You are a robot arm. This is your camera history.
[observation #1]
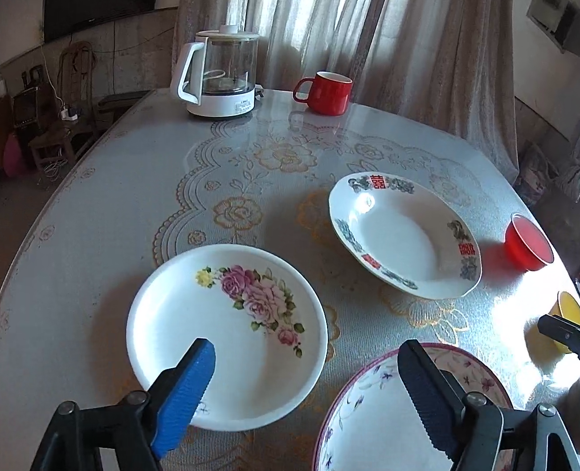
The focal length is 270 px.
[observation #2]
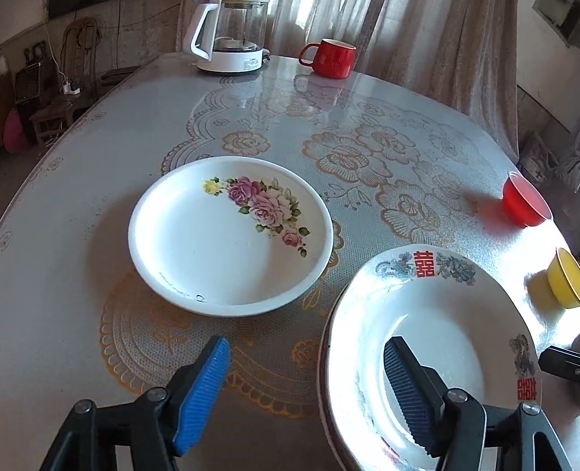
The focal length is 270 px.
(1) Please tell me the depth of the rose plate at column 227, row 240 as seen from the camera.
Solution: 8.3in.
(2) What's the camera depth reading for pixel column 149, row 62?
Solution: 19.6in.
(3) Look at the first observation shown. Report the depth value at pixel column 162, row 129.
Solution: 16.8in.
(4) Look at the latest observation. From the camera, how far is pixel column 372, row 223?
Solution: 10.2in.
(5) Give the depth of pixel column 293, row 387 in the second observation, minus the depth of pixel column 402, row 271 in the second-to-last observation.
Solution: -4.9in.
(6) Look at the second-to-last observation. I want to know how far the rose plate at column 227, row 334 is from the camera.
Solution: 8.0in.
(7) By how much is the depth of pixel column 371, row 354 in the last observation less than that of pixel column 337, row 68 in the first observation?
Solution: 51.1in.
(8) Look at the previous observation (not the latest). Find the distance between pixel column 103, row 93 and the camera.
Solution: 57.5in.
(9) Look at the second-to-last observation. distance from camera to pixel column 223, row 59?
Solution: 15.4in.
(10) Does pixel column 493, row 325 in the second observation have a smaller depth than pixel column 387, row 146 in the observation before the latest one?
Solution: Yep.
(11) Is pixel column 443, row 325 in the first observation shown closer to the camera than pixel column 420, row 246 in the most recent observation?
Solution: Nope.
